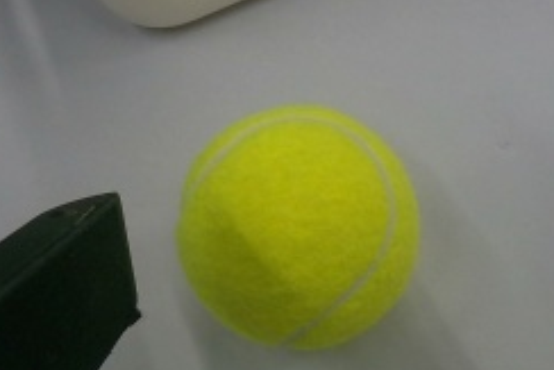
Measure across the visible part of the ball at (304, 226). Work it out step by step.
Real size: about 6.1 cm
Edge pixels: (178, 226), (418, 226)
Size in pixels = 418 - 178 = 240 px
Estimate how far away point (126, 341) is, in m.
0.161
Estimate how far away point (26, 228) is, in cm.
7.7
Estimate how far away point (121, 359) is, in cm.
15.8
